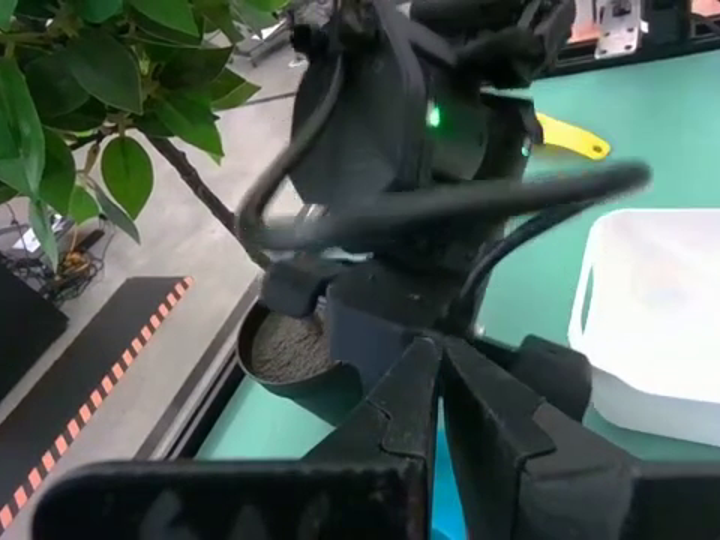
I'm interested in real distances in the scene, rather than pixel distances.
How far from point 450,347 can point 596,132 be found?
0.55 m

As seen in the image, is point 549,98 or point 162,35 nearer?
point 162,35

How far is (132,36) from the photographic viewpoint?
175mm

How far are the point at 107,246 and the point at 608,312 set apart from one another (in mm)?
3354

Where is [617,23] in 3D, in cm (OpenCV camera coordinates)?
(36.6, -35.1, 66.5)

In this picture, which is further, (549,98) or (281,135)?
(281,135)

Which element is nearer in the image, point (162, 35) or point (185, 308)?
point (162, 35)

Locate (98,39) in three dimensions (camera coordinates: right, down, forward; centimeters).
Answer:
(-8.8, -7.8, 17.1)

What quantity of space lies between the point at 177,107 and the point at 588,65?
0.63 metres

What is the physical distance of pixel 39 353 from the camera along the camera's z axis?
2.56 metres

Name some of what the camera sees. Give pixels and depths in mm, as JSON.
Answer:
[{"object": "plant pot", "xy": [291, 353], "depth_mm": 361}]

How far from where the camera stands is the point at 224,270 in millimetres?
2448

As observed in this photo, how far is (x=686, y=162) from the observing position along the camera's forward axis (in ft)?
1.51

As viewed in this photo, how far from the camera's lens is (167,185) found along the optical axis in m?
3.51

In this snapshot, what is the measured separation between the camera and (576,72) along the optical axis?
66.0 cm

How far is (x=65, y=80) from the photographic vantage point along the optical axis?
17.8 cm

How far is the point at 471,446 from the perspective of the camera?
3.02 inches

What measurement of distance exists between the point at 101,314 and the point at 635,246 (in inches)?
108.58
